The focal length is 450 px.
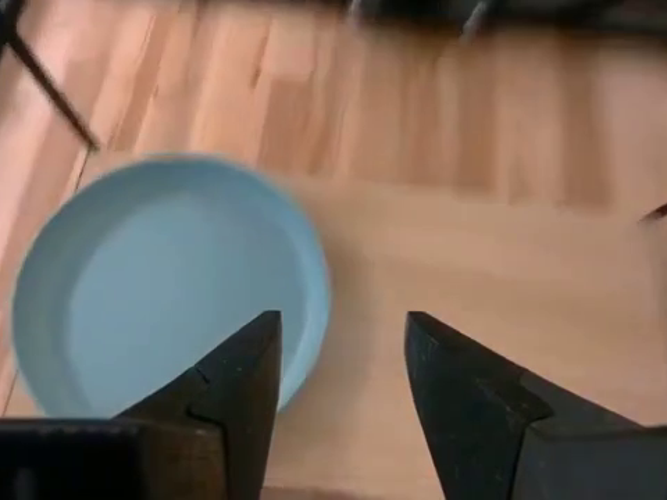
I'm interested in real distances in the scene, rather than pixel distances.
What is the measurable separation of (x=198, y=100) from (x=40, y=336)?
0.218 m

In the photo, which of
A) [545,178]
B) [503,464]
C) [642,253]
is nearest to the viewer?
[503,464]

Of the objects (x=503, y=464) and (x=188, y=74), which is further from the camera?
(x=188, y=74)

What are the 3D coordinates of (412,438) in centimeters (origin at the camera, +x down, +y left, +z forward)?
(10.8, -4.5, 25.9)

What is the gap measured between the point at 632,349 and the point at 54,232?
0.366 m

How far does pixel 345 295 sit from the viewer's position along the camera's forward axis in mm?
282

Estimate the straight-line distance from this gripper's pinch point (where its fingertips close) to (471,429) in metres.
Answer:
0.042

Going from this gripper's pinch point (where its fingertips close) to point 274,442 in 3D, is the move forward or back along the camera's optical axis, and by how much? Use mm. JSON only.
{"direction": "forward", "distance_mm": 142}

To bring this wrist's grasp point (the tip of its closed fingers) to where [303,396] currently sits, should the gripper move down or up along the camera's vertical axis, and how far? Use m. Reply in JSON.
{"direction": "down", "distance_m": 0.066}

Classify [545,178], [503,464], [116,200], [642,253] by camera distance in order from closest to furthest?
[503,464]
[116,200]
[642,253]
[545,178]

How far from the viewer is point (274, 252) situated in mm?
271

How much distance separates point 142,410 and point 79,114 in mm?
370

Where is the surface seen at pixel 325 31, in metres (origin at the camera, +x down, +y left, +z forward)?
(-0.196, 0.007, 0.403)

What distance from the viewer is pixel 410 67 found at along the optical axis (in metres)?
0.396

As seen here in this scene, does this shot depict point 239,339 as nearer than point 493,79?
Yes

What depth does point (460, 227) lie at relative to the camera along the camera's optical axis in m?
0.304

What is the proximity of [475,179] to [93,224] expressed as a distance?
0.280 meters

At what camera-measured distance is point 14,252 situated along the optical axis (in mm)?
314

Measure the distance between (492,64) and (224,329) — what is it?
1.069 feet

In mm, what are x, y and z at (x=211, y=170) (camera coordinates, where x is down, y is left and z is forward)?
(-49, 75, 275)

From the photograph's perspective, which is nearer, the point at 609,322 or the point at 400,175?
the point at 609,322

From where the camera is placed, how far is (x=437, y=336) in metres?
0.089

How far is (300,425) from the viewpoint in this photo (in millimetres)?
256

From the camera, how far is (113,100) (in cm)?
36.1

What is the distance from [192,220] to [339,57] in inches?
8.36

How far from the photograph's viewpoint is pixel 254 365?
2.90 inches

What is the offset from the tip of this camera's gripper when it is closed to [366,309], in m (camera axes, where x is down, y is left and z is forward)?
(0.017, -0.016, 0.171)
